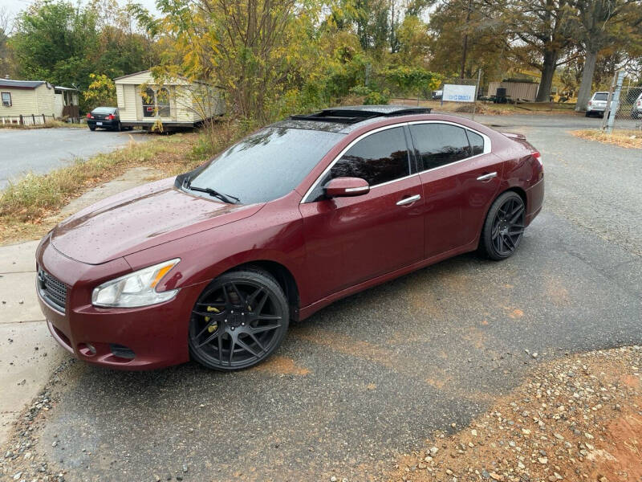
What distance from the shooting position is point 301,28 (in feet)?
29.7

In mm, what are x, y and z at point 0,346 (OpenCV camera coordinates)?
(-2358, 776, 3402)

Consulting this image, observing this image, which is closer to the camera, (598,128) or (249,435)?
(249,435)

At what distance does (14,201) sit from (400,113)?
5844mm

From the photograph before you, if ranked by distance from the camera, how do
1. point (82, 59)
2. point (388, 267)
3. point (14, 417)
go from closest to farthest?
point (14, 417), point (388, 267), point (82, 59)

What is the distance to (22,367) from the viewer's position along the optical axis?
3162 mm

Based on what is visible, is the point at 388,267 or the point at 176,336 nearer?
the point at 176,336

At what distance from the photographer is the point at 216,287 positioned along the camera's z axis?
284 cm

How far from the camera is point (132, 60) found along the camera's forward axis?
4800 centimetres

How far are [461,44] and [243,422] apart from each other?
39588 mm

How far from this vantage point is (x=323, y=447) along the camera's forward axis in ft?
8.00

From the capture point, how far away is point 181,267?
8.89 feet

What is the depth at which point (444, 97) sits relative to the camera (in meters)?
19.8

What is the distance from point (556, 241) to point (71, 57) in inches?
2112

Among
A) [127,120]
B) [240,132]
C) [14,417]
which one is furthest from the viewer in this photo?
[127,120]

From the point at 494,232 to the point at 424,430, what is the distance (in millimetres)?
2695

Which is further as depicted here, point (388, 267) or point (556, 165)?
point (556, 165)

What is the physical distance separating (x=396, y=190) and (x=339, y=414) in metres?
1.82

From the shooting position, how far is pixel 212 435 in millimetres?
2527

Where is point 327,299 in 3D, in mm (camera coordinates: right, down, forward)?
(51, 435, 3461)

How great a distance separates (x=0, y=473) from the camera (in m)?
2.29

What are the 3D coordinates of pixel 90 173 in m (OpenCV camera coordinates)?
(-4.71, -1.37, 9.44)

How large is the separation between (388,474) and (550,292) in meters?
2.67
